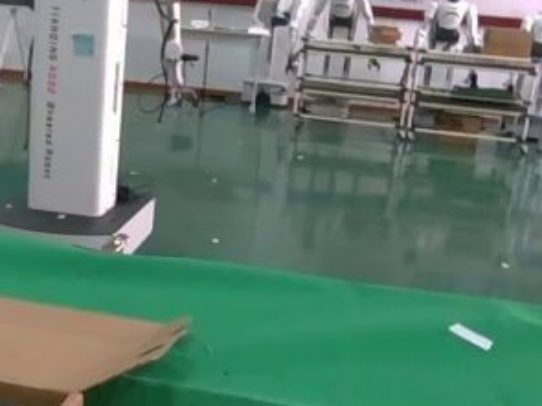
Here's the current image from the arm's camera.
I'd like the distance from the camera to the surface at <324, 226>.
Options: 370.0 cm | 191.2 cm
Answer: 370.0 cm
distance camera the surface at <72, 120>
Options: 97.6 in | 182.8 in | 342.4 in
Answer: 97.6 in
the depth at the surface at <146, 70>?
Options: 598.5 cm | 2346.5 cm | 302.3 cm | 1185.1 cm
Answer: 598.5 cm
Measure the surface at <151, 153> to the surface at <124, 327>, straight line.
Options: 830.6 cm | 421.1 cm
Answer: 421.1 cm
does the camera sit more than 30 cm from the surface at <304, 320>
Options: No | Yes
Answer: Yes
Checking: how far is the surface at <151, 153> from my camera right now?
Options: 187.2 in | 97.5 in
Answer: 187.2 in
